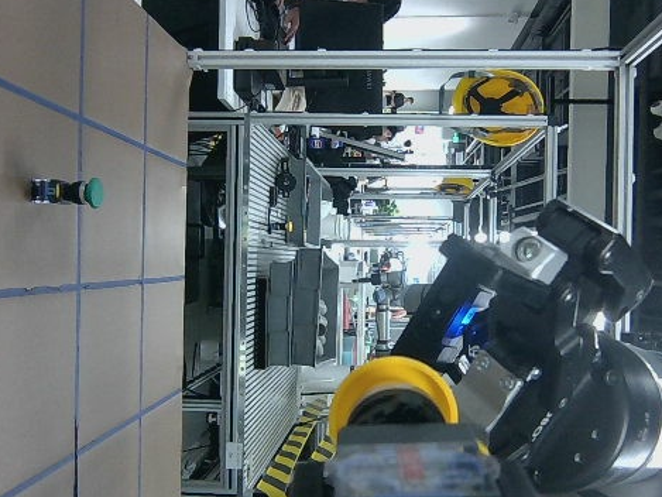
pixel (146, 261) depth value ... 117.7 centimeters
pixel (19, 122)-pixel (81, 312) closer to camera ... pixel (19, 122)
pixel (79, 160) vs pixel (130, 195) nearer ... pixel (79, 160)
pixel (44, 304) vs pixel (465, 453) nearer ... pixel (465, 453)
